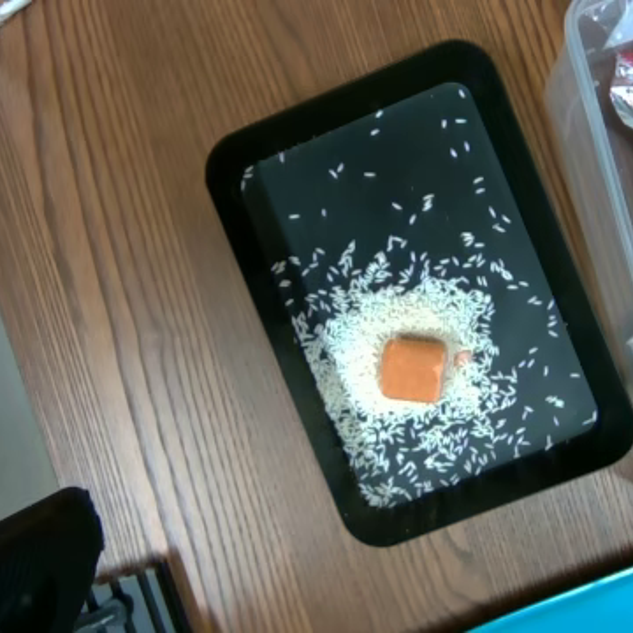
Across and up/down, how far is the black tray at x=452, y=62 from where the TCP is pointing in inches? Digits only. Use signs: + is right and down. [2.1, -2.3]
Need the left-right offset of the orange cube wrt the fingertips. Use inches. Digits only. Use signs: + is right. 1.1
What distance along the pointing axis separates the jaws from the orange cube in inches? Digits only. 9.3
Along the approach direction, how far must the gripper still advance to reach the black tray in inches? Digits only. 13.0
